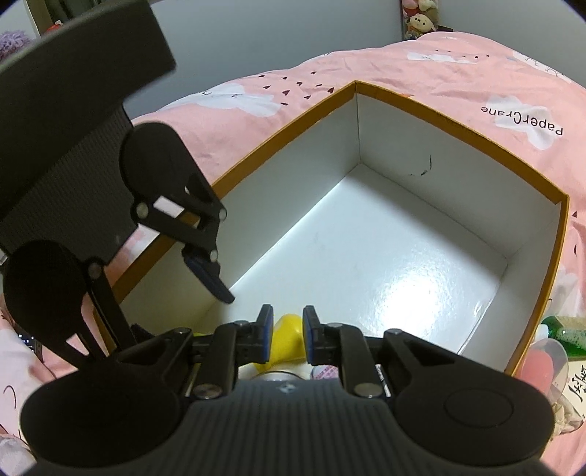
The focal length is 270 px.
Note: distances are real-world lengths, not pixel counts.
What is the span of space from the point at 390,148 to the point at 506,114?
1.060 feet

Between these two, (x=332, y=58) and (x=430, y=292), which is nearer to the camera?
(x=430, y=292)

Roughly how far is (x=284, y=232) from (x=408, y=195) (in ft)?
0.468

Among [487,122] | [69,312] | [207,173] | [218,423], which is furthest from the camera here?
[487,122]

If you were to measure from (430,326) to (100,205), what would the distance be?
0.816 feet

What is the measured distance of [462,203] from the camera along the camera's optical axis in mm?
226

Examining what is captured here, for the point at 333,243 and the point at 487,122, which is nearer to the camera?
the point at 333,243

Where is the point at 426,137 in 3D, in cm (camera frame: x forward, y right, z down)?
(20.8, 12.1, -9.7)

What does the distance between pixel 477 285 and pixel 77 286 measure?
297 mm

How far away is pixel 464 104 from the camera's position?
37.9 centimetres

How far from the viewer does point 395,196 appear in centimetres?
28.1

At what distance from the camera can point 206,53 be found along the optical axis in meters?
0.966

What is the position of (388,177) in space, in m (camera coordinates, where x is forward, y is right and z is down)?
(0.289, 0.111, -0.079)

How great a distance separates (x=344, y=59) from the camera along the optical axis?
1.754 feet

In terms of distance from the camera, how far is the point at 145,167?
0.359ft

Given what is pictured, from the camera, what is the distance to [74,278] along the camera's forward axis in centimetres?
8.8

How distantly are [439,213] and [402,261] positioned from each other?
0.242ft

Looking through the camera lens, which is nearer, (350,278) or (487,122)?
(350,278)

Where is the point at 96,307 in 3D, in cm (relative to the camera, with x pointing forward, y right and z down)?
(9.8, -8.6, 2.7)

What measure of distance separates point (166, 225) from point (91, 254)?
0.044 meters

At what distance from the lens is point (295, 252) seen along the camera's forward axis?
27.3 centimetres

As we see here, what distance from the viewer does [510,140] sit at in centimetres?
30.7

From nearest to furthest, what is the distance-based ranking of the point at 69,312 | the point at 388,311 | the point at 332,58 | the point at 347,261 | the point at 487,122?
the point at 69,312 < the point at 388,311 < the point at 347,261 < the point at 487,122 < the point at 332,58
